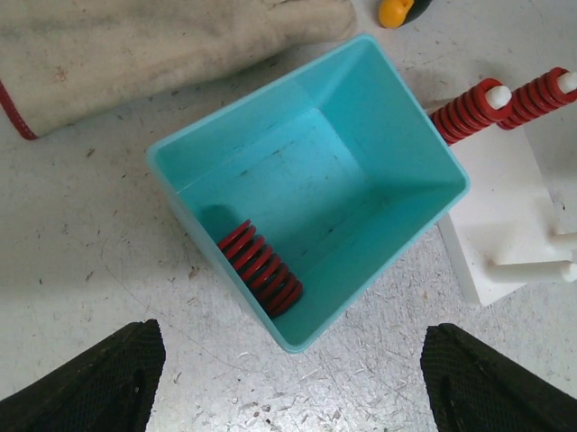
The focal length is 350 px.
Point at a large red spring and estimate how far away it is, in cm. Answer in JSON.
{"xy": [275, 287], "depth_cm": 19.3}
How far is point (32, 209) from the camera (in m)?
0.188
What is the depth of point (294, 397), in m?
0.218
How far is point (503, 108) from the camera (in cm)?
23.1
